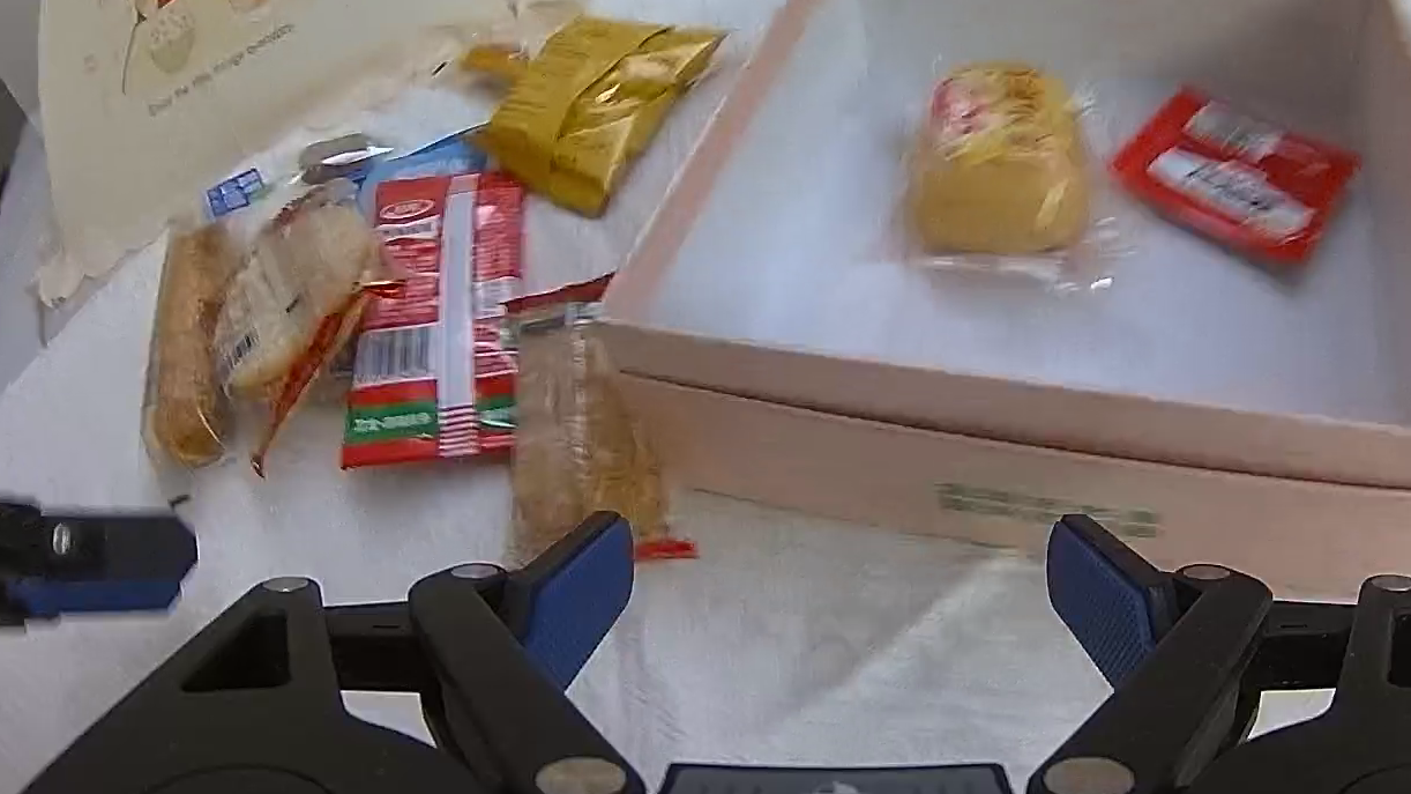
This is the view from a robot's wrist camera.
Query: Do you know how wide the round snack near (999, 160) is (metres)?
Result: roughly 0.053 metres
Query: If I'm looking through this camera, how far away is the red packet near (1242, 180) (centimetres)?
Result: roughly 26.1 centimetres
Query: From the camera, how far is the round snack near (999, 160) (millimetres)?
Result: roughly 251 millimetres
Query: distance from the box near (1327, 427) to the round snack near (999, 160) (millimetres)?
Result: roughly 137 millimetres
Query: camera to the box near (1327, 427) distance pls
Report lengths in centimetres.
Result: roughly 13.9 centimetres
